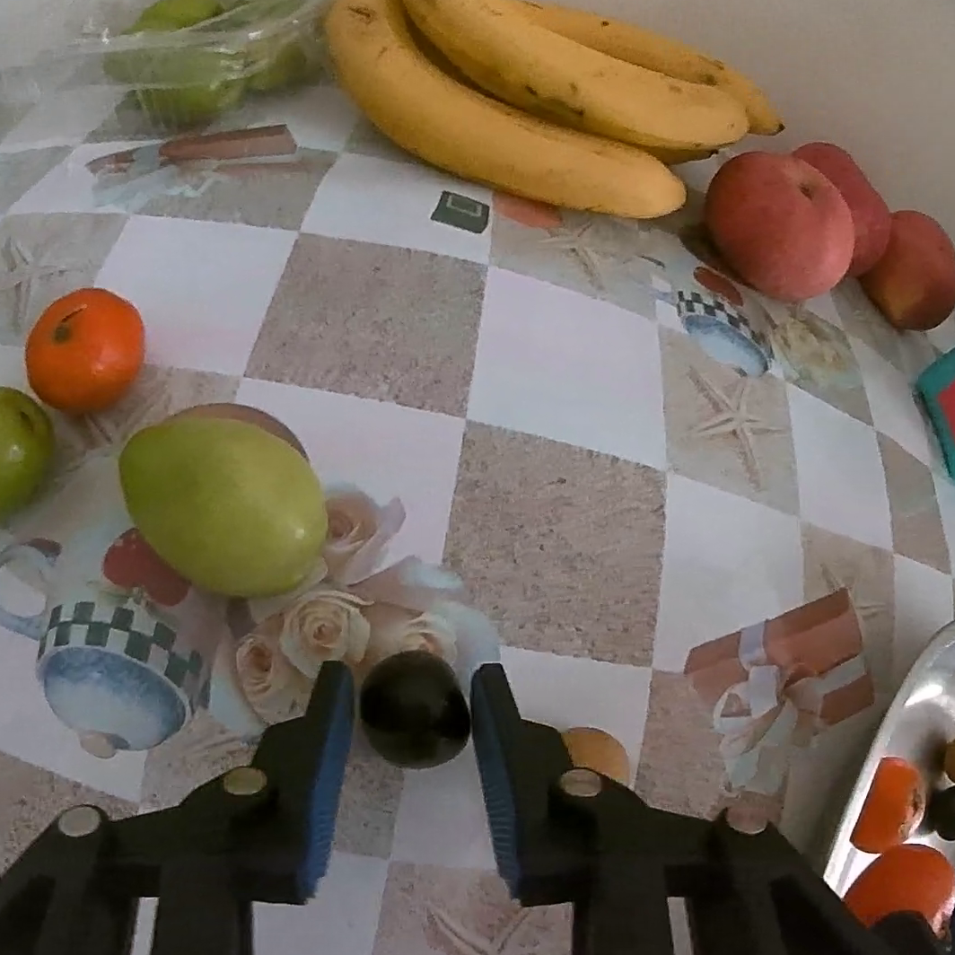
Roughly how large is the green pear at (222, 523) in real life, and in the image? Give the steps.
Physical size ~ 4.0 cm
Edges: (222, 417), (222, 593)
Size in the image = 593 - 417 = 176 px
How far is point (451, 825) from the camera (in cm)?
13.0
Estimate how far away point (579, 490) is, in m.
0.16
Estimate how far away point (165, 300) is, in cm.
15.9
